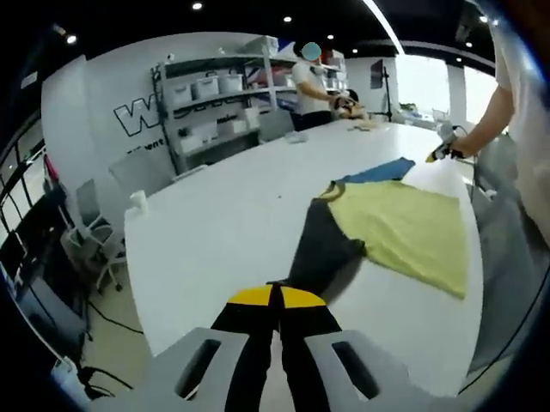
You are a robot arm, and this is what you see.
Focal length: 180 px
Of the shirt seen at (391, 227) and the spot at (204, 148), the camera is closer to the shirt seen at (391, 227).
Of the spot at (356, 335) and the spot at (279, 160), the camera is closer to the spot at (356, 335).
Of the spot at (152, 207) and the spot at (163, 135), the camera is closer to the spot at (152, 207).
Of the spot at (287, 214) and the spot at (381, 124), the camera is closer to the spot at (287, 214).
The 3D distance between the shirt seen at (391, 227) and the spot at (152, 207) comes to 82.8 centimeters.
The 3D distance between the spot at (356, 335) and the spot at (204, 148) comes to 216.2 centimeters.
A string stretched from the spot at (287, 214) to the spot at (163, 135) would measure 234.4 centimeters.
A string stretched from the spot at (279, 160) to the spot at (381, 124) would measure 137.5 centimeters.
